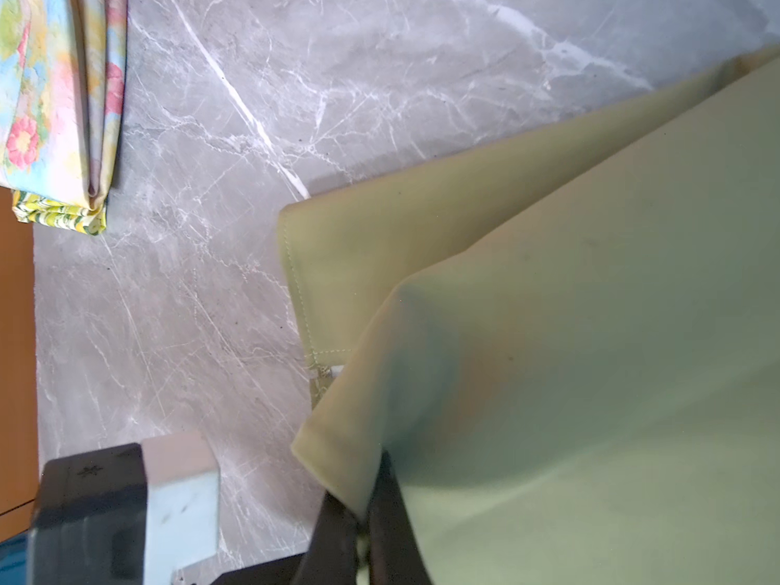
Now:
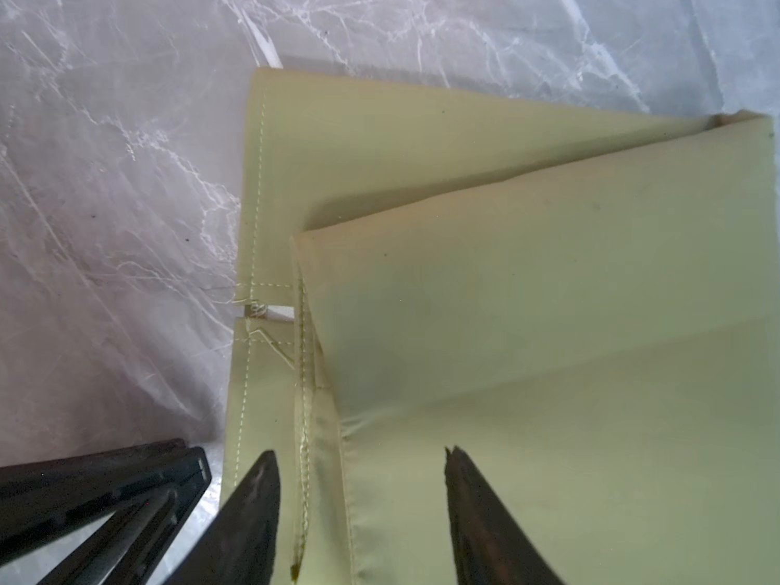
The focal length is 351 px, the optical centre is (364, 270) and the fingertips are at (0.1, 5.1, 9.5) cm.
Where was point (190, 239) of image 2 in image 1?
[282, 326]
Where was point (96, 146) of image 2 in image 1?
[230, 279]
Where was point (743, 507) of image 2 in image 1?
out of view
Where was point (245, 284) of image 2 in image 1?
[309, 354]
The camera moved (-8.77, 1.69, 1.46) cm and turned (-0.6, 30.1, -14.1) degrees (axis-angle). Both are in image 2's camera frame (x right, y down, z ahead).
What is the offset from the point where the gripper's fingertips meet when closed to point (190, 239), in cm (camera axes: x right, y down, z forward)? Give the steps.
Match in image 1: (282, 326)
Lens distortion: small
Without the rotation = (282, 326) rotated by (0.6, -30.1, 14.1) degrees = (19, 283)
Parallax in x = 19 - 190 = -171 px
Pixels from centre = 19 - 364 = -345 px
Depth = (focal length * move right - pixels from centre * move ahead) / parallax = (351 * (-8.77) - (-345) * 1.46) / (-171) = (-3078.27 - (-503.7)) / (-171) = -2574.57 / (-171) = 15.1 cm
Right of the camera = (x - centre x) * depth / focal length = (190 - 364) * 15.1 / 351 = -7.5 cm
Down from the camera = (y - centre y) * depth / focal length = (239 - 270) * 15.1 / 351 = -1.3 cm
From the fingertips = (right, down, depth) - fingertips = (-7.5, -1.3, 15.1) - (0.1, 5.1, 9.5) = (-7.6, -6.4, 5.6) cm
Between the fingers? no
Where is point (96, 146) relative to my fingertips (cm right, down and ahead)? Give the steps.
Match in image 1: (230, 279)
Lens distortion: small
Without the rotation = (230, 279) rotated by (0.6, -30.1, 14.1) degrees = (-63, 199)
Parallax in x = -63 - 96 = -159 px
Pixels from centre = -63 - 364 = -427 px
Depth = (focal length * move right - pixels from centre * move ahead) / parallax = (351 * (-8.77) - (-427) * 1.46) / (-159) = (-3078.27 - (-623.42)) / (-159) = -2454.85 / (-159) = 15.4 cm
Right of the camera ≈ -11.7 cm
Down from the camera ≈ -5.1 cm
From the fingertips = (right, down, depth) - fingertips = (-11.7, -5.1, 15.4) - (0.1, 5.1, 9.5) = (-11.8, -10.2, 5.9) cm
Between the fingers? no
